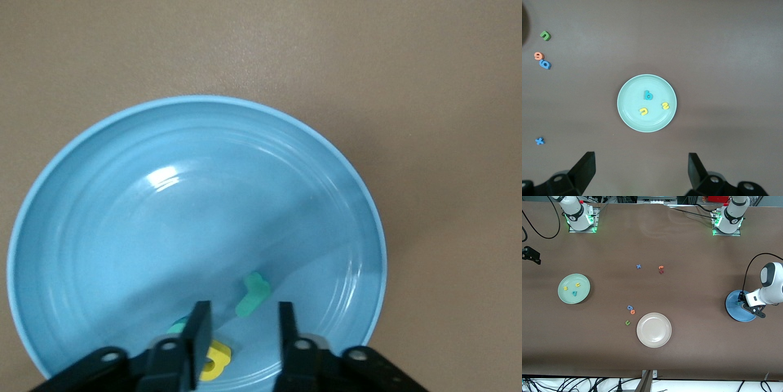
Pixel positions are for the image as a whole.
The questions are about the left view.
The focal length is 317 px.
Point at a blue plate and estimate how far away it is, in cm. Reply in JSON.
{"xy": [163, 228], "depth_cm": 18.0}
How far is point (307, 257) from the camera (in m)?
0.193
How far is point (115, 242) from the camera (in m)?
0.177
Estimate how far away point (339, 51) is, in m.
0.178
